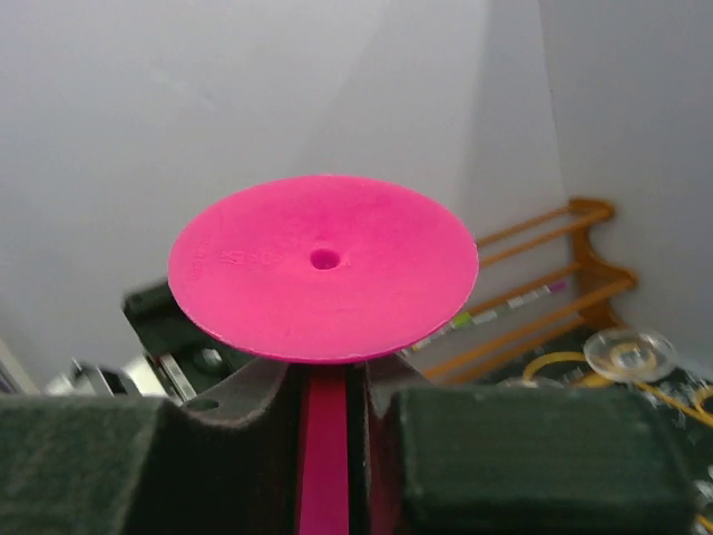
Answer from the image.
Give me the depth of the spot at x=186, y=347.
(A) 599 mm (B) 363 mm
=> (B) 363 mm
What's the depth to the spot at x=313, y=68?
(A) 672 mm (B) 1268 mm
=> (A) 672 mm
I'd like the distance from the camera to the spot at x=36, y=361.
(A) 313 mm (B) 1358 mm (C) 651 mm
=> (C) 651 mm
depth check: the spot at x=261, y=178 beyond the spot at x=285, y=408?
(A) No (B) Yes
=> (B) Yes
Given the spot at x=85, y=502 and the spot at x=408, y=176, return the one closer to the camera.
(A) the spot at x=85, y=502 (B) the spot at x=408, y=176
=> (A) the spot at x=85, y=502
